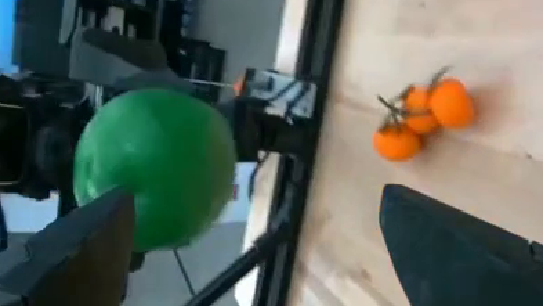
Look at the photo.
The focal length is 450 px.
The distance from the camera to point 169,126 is 167 mm.
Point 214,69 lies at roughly 3523 mm from the camera.
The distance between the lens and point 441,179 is 451 mm.
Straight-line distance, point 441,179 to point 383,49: 172 mm.
